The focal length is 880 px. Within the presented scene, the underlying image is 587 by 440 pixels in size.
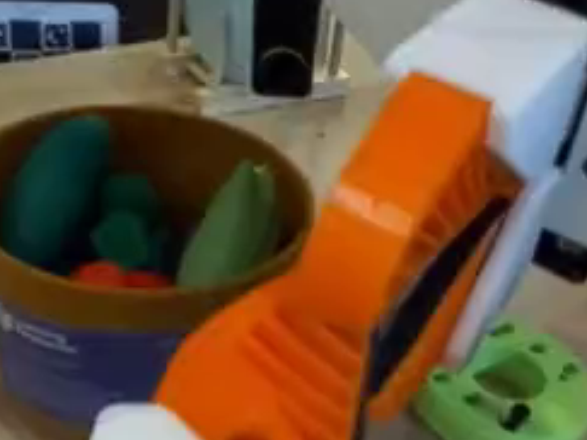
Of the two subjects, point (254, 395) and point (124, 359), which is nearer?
point (254, 395)

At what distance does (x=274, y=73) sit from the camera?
36.9 centimetres

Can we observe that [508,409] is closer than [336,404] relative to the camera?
No

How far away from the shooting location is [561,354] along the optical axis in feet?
1.38

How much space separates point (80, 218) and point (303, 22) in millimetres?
121

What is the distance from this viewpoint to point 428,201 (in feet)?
0.53

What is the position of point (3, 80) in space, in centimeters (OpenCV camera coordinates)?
(-19.7, -9.4, 62.1)

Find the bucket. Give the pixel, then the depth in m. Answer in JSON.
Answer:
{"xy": [51, 344], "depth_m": 0.308}

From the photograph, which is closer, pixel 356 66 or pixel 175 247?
pixel 175 247

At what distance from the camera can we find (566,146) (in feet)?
0.74

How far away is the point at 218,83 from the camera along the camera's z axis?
24.57 inches

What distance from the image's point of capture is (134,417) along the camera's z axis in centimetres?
11.9

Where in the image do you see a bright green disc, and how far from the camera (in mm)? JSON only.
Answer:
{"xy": [506, 395], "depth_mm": 408}

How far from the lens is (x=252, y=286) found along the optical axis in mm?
303

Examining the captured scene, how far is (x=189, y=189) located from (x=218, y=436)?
0.997ft

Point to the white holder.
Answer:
(242, 97)

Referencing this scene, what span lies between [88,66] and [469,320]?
1.610 ft

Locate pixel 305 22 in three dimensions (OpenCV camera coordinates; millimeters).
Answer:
(5, -76, 349)

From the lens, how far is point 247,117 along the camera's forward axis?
0.63m
